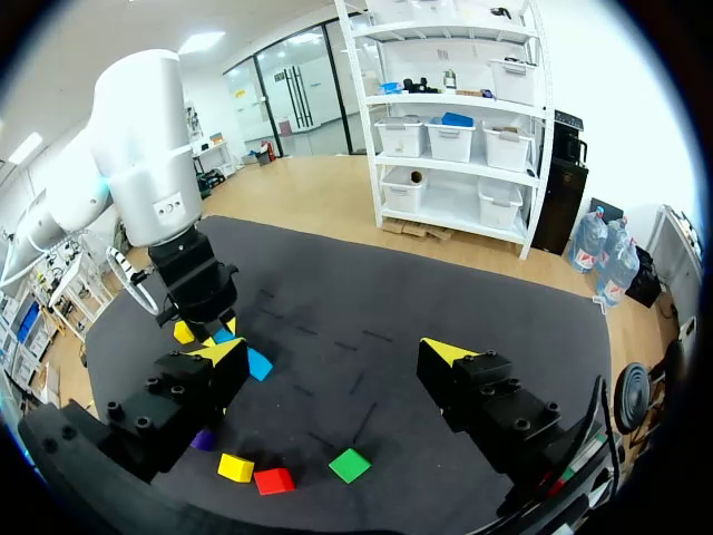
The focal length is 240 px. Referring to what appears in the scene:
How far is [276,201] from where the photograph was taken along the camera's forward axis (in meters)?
2.563

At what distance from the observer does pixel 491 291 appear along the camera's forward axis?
327 mm

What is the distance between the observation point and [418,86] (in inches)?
45.27

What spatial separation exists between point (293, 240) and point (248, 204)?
243.5 centimetres

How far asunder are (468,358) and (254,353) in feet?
0.948

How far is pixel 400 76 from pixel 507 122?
0.844 metres

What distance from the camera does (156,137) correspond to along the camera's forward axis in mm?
135

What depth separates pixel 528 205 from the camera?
1.228 meters

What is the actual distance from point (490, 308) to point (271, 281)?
1.293ft

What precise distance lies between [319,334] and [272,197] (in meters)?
2.598

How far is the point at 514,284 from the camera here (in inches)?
12.73

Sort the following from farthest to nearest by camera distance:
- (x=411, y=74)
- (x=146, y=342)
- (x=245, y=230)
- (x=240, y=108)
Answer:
(x=240, y=108)
(x=411, y=74)
(x=245, y=230)
(x=146, y=342)

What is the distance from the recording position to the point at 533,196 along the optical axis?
108.5cm

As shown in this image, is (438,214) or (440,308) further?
(438,214)

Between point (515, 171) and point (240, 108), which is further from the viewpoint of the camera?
point (240, 108)

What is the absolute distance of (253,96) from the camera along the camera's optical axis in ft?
10.657

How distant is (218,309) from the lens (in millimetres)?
216

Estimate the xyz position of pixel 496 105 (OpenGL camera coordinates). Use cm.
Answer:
(79.2, 78.6, -80.9)

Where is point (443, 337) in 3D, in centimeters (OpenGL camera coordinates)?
(14.3, -10.8, -29.2)

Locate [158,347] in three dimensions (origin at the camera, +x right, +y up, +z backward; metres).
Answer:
(-0.373, -0.180, -0.350)

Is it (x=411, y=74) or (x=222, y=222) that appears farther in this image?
(x=411, y=74)

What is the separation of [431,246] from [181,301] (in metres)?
1.553

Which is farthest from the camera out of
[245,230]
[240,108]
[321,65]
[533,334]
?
[240,108]
